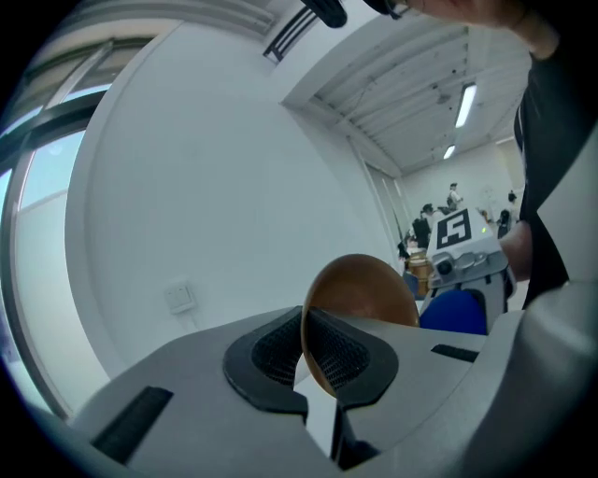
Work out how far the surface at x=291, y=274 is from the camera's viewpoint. Roughly 62.0cm.
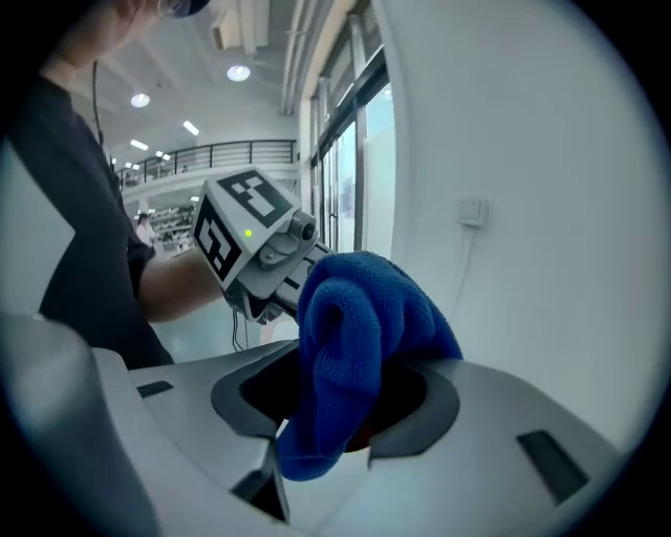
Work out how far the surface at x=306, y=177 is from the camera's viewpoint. Roughly 343.4cm.
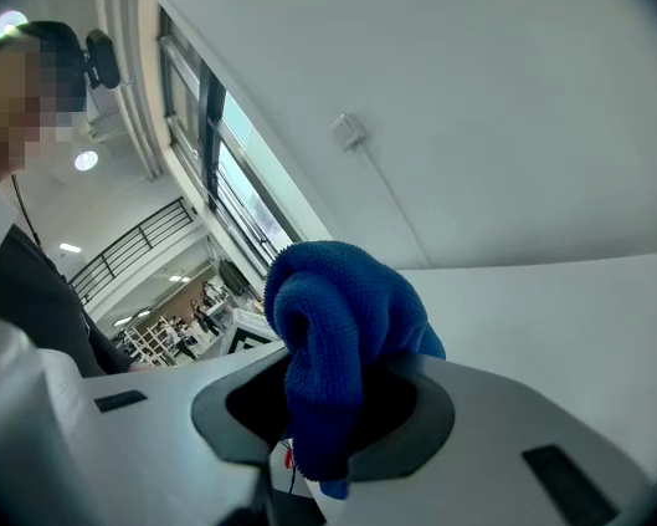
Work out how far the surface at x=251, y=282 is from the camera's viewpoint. Roughly 366.2cm.
